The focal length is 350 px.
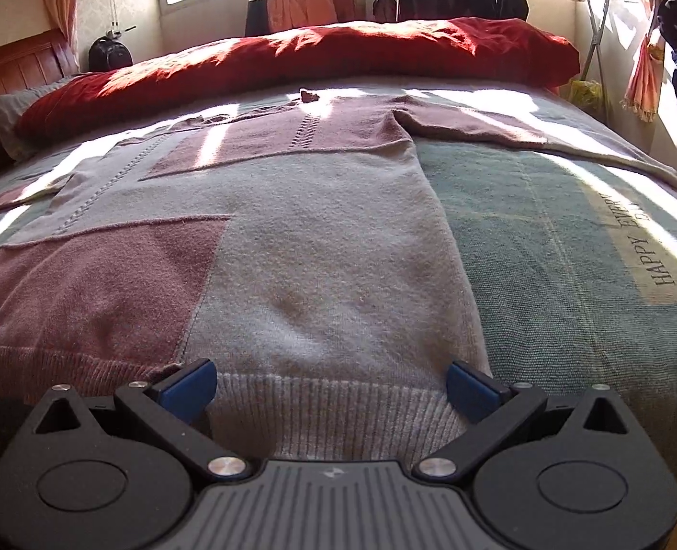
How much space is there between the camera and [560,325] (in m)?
0.157

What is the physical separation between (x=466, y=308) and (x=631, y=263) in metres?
0.143

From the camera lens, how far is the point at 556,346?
149 mm

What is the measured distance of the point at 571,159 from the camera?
31.5 centimetres

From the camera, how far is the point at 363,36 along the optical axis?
69.2 centimetres

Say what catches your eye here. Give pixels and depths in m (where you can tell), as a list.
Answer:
- red duvet [298,63]: 0.723 m
- sweater [326,258]: 0.201 m
- wooden headboard [5,76]
- green-grey blanket [561,239]: 0.207 m

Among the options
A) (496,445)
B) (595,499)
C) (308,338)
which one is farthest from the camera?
(308,338)

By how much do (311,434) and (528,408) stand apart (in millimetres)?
91

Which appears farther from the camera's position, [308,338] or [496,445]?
[308,338]

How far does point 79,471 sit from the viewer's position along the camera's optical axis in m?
0.044

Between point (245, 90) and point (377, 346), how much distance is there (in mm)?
811

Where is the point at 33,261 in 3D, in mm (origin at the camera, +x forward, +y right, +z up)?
(240, -280, 14)

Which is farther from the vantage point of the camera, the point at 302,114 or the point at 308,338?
the point at 302,114

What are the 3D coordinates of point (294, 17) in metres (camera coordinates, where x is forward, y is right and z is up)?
(1.528, -0.228, 1.365)

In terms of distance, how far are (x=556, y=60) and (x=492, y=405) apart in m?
0.954

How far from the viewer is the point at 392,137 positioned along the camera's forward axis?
1.035 feet

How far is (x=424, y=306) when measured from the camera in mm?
172

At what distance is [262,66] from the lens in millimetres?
730
